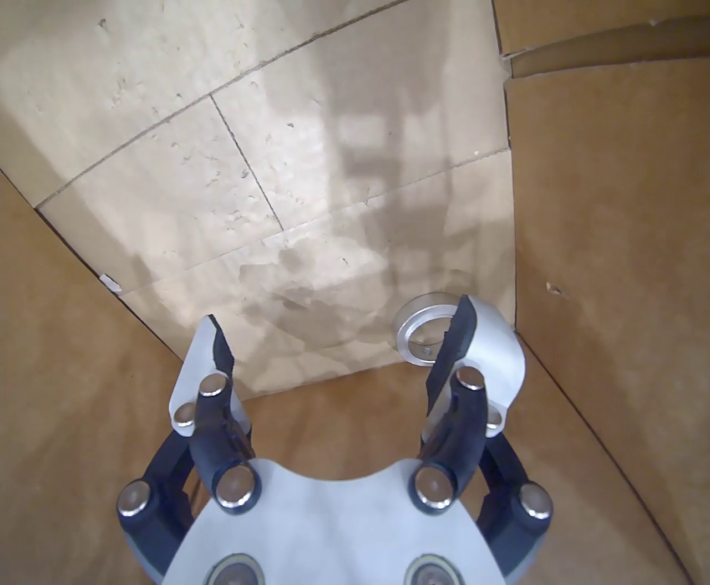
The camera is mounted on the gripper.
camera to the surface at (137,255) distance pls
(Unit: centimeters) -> Roughly 14.1 centimeters
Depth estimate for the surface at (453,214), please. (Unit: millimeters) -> Roughly 135 millimeters
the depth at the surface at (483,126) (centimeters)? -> Roughly 11.3 centimeters
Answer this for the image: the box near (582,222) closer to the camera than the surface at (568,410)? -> Yes
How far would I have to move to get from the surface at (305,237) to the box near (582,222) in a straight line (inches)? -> Roughly 4.6 inches
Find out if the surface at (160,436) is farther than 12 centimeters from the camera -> Yes
